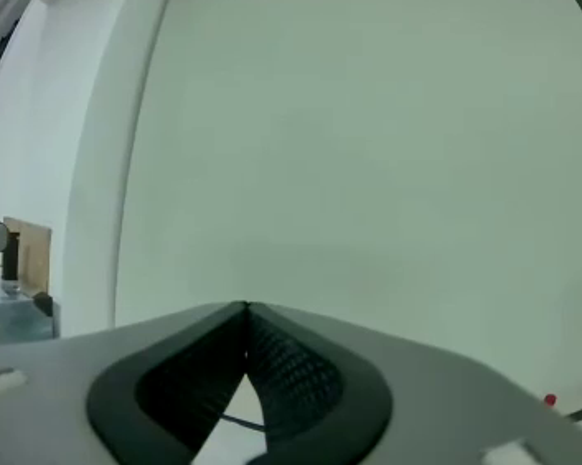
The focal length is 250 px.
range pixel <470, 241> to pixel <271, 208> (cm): 47.7
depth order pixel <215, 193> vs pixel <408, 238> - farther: pixel <215, 193>
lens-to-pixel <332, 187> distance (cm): 59.7
